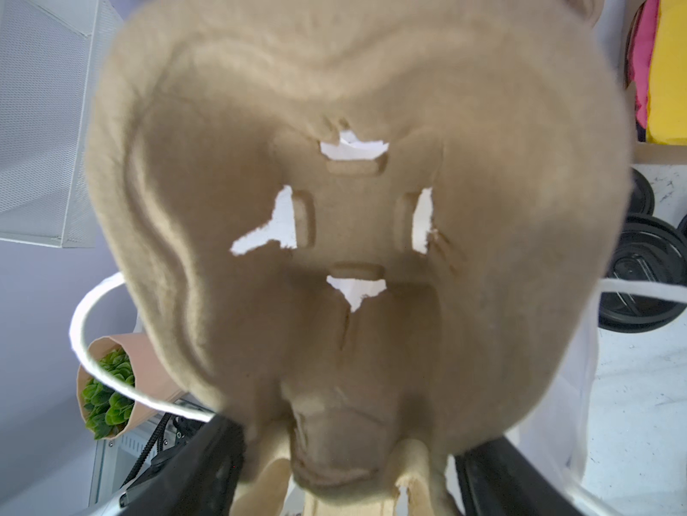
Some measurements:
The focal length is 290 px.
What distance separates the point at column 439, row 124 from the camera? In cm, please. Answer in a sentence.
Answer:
The depth is 5.9 centimeters.
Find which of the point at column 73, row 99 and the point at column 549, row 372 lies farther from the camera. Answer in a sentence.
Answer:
I think the point at column 73, row 99.
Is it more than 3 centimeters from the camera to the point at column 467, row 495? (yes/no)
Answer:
Yes
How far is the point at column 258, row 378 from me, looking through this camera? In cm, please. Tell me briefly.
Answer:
8.8 centimeters from the camera.
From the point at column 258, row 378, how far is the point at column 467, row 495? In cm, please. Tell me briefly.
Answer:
Straight line: 6.1 centimeters.
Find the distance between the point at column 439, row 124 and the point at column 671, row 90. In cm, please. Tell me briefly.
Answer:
roughly 38.9 centimeters
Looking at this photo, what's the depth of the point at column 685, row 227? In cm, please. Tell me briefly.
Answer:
29.4 centimeters, roughly.
